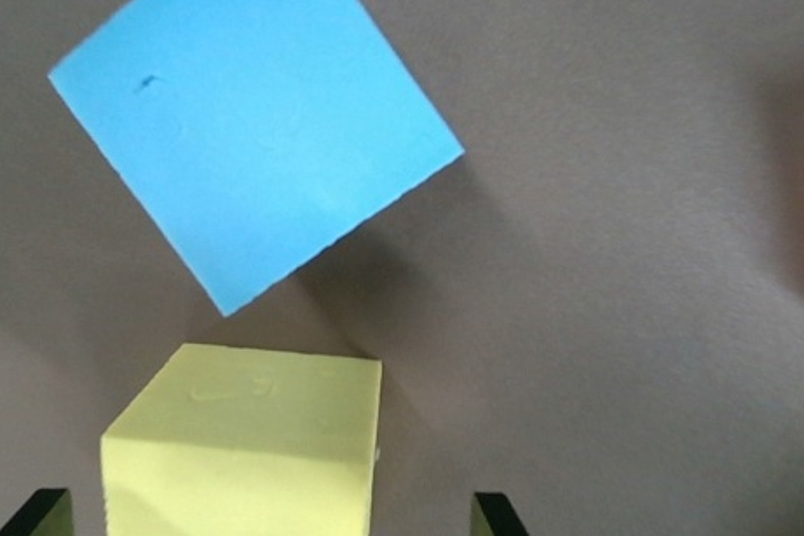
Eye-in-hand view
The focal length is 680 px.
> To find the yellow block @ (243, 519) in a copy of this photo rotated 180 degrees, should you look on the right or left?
right
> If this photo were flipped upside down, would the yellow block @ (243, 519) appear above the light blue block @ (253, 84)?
yes
